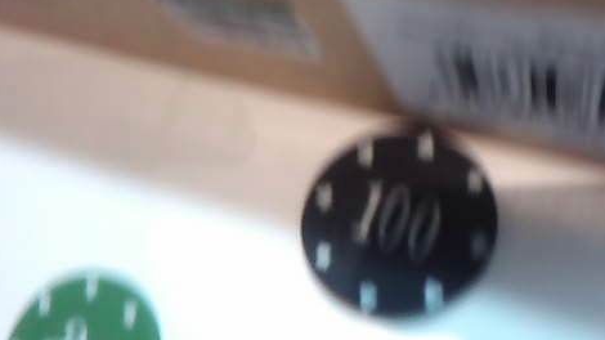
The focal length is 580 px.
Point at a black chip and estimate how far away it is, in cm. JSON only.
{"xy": [399, 223], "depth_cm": 11.3}
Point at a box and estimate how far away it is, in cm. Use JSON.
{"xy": [586, 10], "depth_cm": 6.2}
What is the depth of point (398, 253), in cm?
11.1
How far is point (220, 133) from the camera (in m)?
0.132
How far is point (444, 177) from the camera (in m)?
0.113
